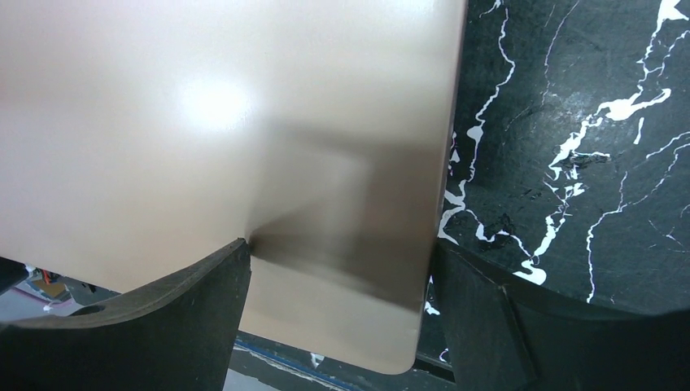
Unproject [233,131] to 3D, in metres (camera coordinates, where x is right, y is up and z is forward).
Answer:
(-0.044, 0.026, 0.138)

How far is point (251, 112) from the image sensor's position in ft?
0.433

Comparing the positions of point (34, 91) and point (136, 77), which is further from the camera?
point (34, 91)

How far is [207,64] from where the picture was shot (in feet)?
0.432

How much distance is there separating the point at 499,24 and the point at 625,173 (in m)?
0.086

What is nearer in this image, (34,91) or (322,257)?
(322,257)

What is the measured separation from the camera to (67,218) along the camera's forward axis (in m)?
0.202

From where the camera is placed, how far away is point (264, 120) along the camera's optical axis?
0.431 ft

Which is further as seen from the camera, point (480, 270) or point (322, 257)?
point (322, 257)

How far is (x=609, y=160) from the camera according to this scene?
0.503 ft

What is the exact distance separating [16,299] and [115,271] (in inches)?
19.12

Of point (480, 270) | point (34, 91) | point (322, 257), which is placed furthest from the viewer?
point (34, 91)

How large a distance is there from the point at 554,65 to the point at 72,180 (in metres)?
0.241

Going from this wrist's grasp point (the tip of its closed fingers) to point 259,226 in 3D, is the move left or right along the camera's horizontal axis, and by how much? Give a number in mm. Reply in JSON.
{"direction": "left", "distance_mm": 35}

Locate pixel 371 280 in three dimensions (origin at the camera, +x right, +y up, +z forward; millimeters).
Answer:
(10, -33, 141)

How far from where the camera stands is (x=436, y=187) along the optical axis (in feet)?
0.398

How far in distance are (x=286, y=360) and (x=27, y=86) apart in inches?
11.52

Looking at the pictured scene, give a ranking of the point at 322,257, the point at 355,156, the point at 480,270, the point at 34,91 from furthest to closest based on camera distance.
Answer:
1. the point at 34,91
2. the point at 322,257
3. the point at 355,156
4. the point at 480,270

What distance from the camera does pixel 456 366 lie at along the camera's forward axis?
4.55 inches

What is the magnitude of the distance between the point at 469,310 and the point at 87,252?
21.5cm

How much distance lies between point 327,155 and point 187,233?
88 millimetres

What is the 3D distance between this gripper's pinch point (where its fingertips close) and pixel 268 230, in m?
0.032

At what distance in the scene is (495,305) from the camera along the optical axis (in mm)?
84

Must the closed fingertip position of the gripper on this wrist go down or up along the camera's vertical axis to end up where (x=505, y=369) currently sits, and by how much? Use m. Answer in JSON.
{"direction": "down", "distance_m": 0.020}

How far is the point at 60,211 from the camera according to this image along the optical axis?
0.661ft

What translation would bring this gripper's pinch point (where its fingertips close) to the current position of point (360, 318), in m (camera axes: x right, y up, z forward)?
(0.008, -0.032, 0.001)

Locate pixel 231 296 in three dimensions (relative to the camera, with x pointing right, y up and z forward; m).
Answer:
(-0.040, -0.034, 0.122)
